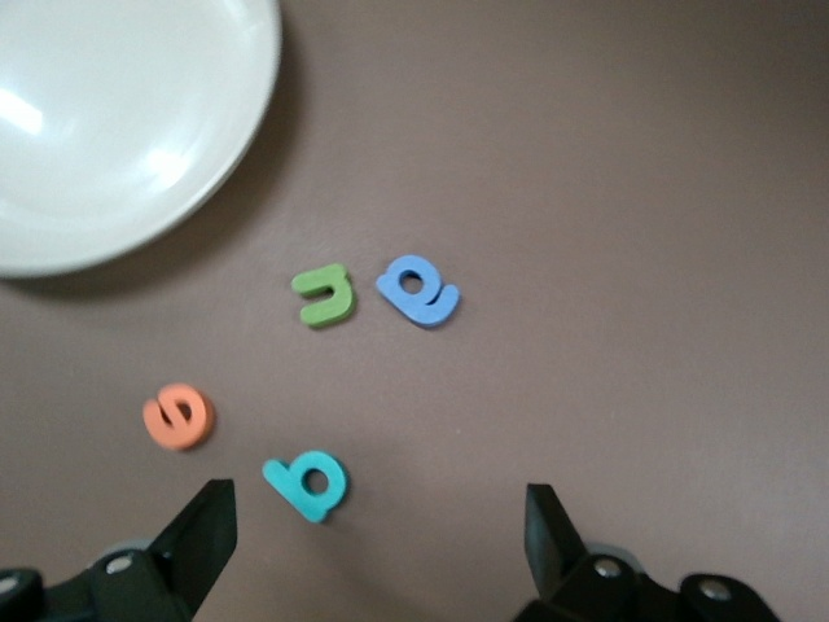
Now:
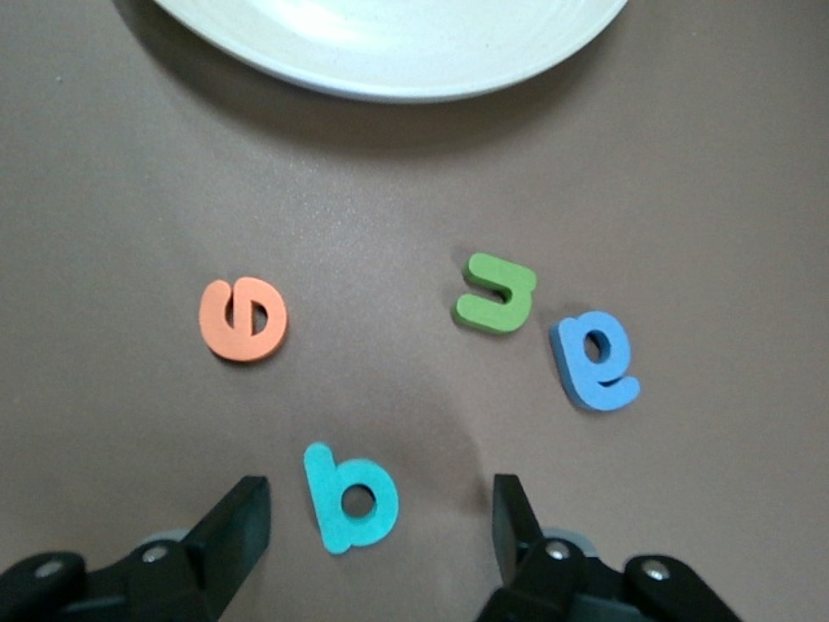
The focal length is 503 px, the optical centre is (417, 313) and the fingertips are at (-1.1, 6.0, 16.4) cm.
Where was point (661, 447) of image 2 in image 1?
[502, 317]
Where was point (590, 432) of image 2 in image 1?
[445, 338]
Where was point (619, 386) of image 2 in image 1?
[442, 297]
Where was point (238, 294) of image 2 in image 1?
[164, 401]
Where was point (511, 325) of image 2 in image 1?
[343, 308]
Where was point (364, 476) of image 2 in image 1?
[309, 463]
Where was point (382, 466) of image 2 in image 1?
[317, 450]
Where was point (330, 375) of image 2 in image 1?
[253, 414]
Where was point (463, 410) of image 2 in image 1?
[348, 382]
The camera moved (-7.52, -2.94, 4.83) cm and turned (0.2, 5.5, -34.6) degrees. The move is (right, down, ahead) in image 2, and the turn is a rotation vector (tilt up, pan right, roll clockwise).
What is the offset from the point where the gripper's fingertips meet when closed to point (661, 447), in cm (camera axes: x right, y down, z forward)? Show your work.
Same point in image 1: (502, 317)
Lens distortion: small
With the camera's turn undone = (502, 317) rotated by (-0.2, -5.5, 34.6) degrees = (438, 352)
Disparity in x = 438 − 661 = -223 px
Pixels from centre = 438 − 417 = 21 px
Depth = (focal length × move right − pixels from centre × move ahead) / disparity = (503 × (-7.52) − 21 × 4.83) / (-223) = (-3782.56 − 101.43) / (-223) = -3883.99 / (-223) = 17.4 cm
Right of the camera = (x − centre x) × depth / focal length = (661 − 417) × 17.4 / 503 = 8.4 cm
Down from the camera = (y − centre y) × depth / focal length = (447 − 313) × 17.4 / 503 = 4.6 cm
From the fingertips = (right, down, depth) − fingertips = (8.4, 4.6, 17.4) − (-1.1, 6.0, 16.4) = (9.5, -1.4, 1.0) cm
Between the fingers? no
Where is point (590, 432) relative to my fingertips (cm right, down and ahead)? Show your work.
Same point in image 1: (445, 338)
Lens distortion: small
With the camera's turn undone = (445, 338) rotated by (-0.2, -5.5, 34.6) degrees = (380, 337)
Disparity in x = 380 − 590 = -210 px
Pixels from centre = 380 − 417 = -37 px
Depth = (focal length × move right − pixels from centre × move ahead) / disparity = (503 × (-7.52) − (-37) × 4.83) / (-210) = (-3782.56 − (-178.71)) / (-210) = -3603.85 / (-210) = 17.2 cm
Right of the camera = (x − centre x) × depth / focal length = (590 − 417) × 17.2 / 503 = 5.9 cm
Down from the camera = (y − centre y) × depth / focal length = (432 − 313) × 17.2 / 503 = 4.1 cm
From the fingertips = (right, down, depth) − fingertips = (5.9, 4.1, 17.2) − (-1.1, 6.0, 16.4) = (7.0, -1.9, 0.8) cm
Between the fingers? no
